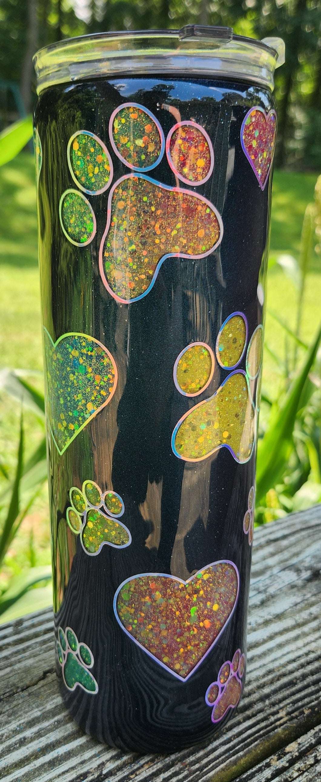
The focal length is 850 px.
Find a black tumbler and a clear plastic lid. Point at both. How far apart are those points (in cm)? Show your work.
Black tumbler: at (154, 371), depth: about 25.8 cm
Clear plastic lid: at (160, 55), depth: about 24.2 cm
Difference in the image plane: about 8.9 cm
Depth difference = 25.8 - 24.2 = 1.6 cm
Straight-line distance = sqrt(difference in the image plane^2 + depth difference^2) = sqrt(8.9^2 + 1.6^2) = 9.0 cm
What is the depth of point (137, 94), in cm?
24.2
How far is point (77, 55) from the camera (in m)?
0.251
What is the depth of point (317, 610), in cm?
36.6
